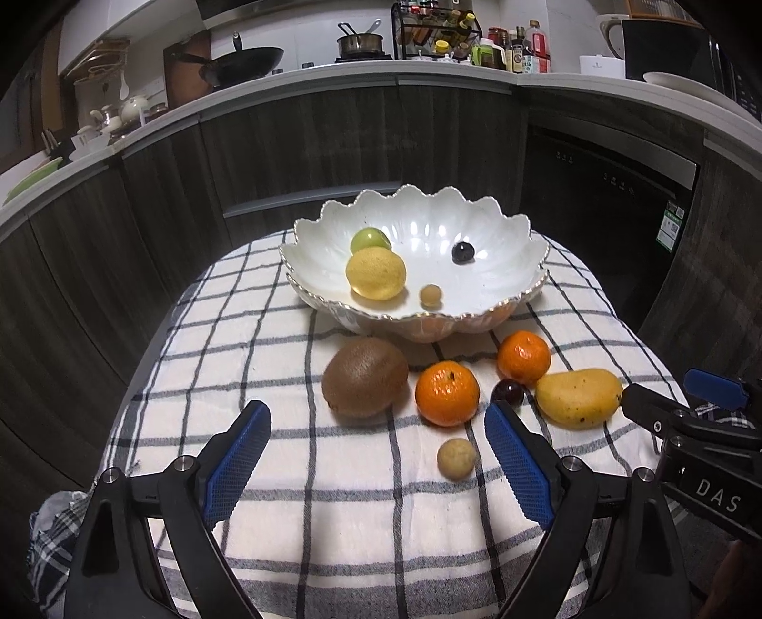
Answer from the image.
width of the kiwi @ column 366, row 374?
approximately 2.0 in

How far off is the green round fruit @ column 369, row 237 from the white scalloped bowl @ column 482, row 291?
approximately 5.6 in

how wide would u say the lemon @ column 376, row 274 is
approximately 2.4 in

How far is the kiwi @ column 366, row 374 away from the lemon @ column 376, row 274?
approximately 4.5 in

